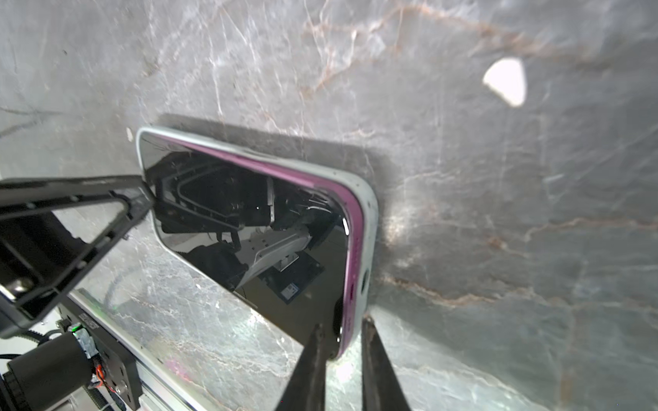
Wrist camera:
The spot at pixel (267, 315) sits 139 millimeters from the camera.
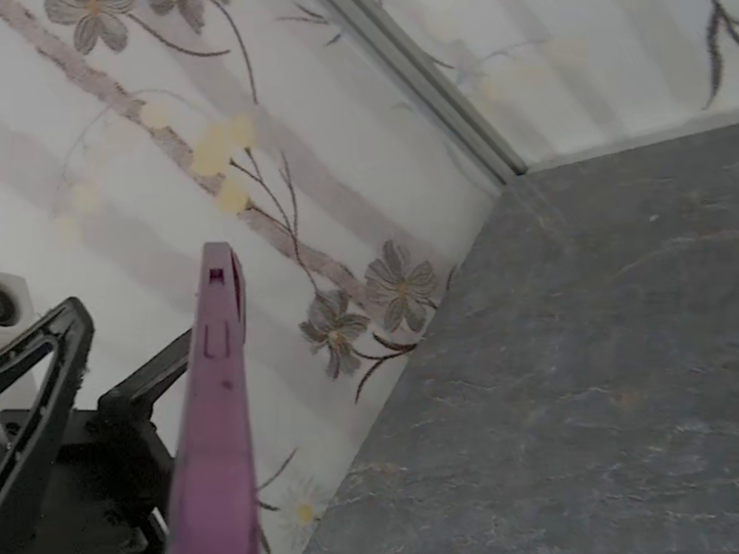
The spot at pixel (706, 31) sits 667 millimeters from the camera.
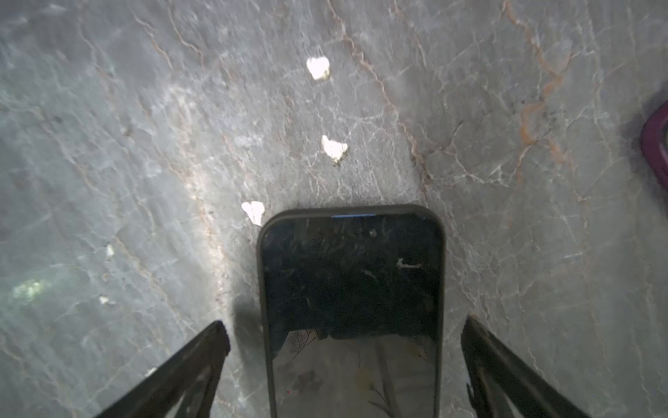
The spot at pixel (131, 350) sits 101 millimeters from the camera.
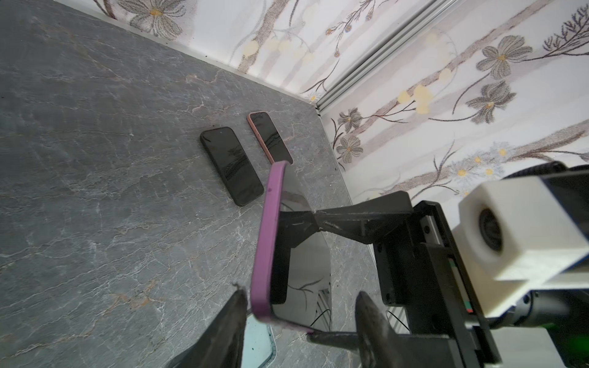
The spot at pixel (537, 186) sits 80 millimeters from the camera.
